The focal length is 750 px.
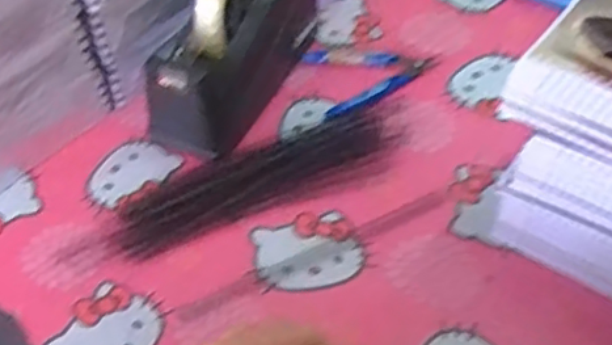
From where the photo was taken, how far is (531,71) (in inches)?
19.40

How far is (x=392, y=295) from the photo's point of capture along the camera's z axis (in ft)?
1.847

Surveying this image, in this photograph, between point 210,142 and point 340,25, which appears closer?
point 210,142

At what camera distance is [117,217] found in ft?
2.023

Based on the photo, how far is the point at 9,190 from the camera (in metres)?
0.641

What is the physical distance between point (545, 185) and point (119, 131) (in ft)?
1.228

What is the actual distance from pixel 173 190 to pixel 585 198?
0.319 metres

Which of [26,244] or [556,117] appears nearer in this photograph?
[556,117]

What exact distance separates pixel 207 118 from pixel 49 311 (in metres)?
0.203

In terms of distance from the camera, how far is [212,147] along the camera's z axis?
65.4 centimetres

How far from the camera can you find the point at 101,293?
0.569 meters

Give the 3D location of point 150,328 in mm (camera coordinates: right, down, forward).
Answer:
(-116, 115, 549)

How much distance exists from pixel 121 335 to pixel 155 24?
0.296 meters

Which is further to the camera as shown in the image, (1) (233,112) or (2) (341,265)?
(1) (233,112)

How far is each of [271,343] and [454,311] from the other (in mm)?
243

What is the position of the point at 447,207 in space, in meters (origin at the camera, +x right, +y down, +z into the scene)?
(0.112, 0.028, 0.617)

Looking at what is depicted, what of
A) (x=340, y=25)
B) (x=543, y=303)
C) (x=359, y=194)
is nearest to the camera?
(x=543, y=303)

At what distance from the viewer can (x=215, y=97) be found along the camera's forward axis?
2.081 feet

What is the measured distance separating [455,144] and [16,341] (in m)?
0.391

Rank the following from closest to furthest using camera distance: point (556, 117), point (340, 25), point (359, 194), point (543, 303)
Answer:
point (556, 117) → point (543, 303) → point (359, 194) → point (340, 25)

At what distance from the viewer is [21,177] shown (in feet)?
2.126

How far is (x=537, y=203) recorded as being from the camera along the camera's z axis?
54.9cm

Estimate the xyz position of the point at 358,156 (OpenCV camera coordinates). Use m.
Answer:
(0.044, -0.013, 0.651)
